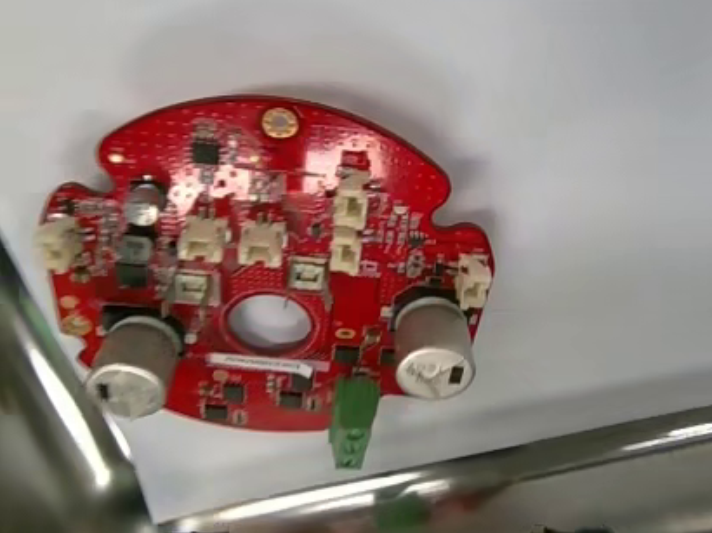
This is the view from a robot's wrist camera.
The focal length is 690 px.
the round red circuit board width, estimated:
4 inches
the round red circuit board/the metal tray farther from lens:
The metal tray
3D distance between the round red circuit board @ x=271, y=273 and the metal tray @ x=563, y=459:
4 inches
